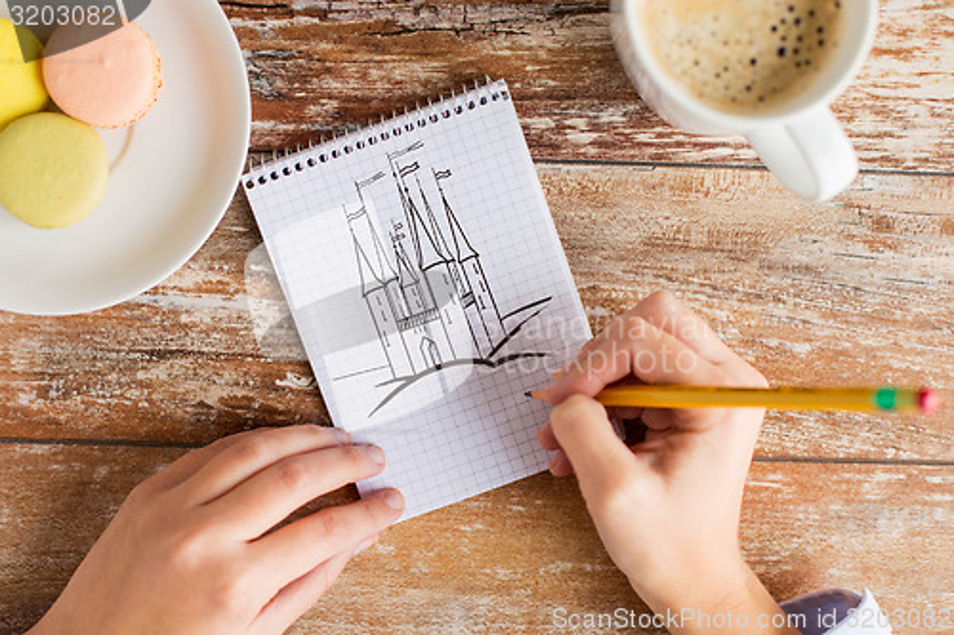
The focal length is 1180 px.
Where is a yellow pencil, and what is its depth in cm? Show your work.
Position in the image: (767, 397)
Endpoints: (527, 393), (939, 401)
Apparent size = sqrt((939 - 527)^2 + (401 - 393)^2) = 412 px
True size ≈ 13.6 cm
Distance from the camera = focal length * true size / apparent size = 1180 * 13.6 / 412 = 39.0 cm
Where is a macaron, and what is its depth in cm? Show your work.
Position in the image: (103, 73)
Endpoints: (44, 60), (161, 86)
Apparent size = sqrt((161 - 44)^2 + (86 - 60)^2) = 120 px
True size ≈ 4.5 cm
Distance from the camera = focal length * true size / apparent size = 1180 * 4.5 / 120 = 44.2 cm
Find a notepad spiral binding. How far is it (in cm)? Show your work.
Position in the image: (374, 132)
Endpoints: (243, 180), (506, 84)
Apparent size = sqrt((506 - 243)^2 + (180 - 84)^2) = 280 px
True size ≈ 11.5 cm
Distance from the camera = focal length * true size / apparent size = 1180 * 11.5 / 280 = 48.5 cm
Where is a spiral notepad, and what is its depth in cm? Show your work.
Position in the image: (428, 288)
Endpoints: (386, 121), (470, 494)
Apparent size = sqrt((470 - 386)^2 + (494 - 121)^2) = 382 px
True size ≈ 15.9 cm
Distance from the camera = focal length * true size / apparent size = 1180 * 15.9 / 382 = 49.1 cm
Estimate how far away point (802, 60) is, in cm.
43.2
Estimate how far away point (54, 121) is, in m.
0.455
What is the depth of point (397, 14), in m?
0.483
